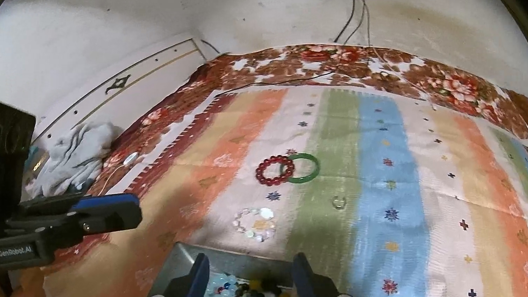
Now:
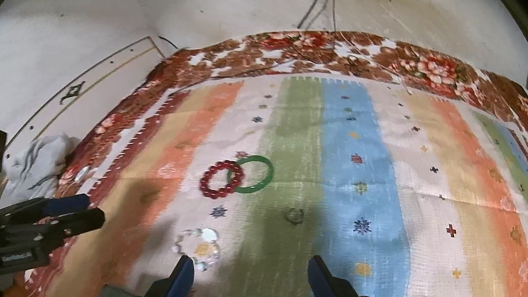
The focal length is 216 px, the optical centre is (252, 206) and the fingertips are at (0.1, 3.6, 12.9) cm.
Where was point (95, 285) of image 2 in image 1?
[150, 253]
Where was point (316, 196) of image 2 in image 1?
[355, 189]
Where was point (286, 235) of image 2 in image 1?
[331, 217]
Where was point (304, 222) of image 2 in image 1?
[346, 208]
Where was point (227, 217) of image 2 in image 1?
[281, 201]
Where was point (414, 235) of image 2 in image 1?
[433, 225]
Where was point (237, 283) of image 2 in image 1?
[292, 252]
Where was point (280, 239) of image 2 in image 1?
[326, 220]
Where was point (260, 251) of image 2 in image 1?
[310, 228]
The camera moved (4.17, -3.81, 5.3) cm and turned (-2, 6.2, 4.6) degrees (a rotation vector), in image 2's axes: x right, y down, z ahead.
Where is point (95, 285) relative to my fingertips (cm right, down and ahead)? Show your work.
In image 1: (150, 253)
Lens distortion: too large to triangulate
Estimated depth ≈ 24.0 cm
Right of the camera ≈ -23.2 cm
Down from the camera ≈ 11.6 cm
Offset = (right, down, depth) − fingertips = (-23.2, 11.6, 24.0) − (0.1, 3.6, 12.9) = (-23.3, 8.0, 11.1) cm
Would the fingertips close on that exact spot? no
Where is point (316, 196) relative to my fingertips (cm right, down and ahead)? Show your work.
In image 1: (355, 189)
Lens distortion: too large to triangulate
Estimated depth ≈ 27.8 cm
Right of the camera ≈ 8.6 cm
Down from the camera ≈ -1.4 cm
Offset = (right, down, depth) − fingertips = (8.6, -1.4, 27.8) − (0.1, 3.6, 12.9) = (8.5, -5.0, 14.9) cm
Would the fingertips close on that exact spot? no
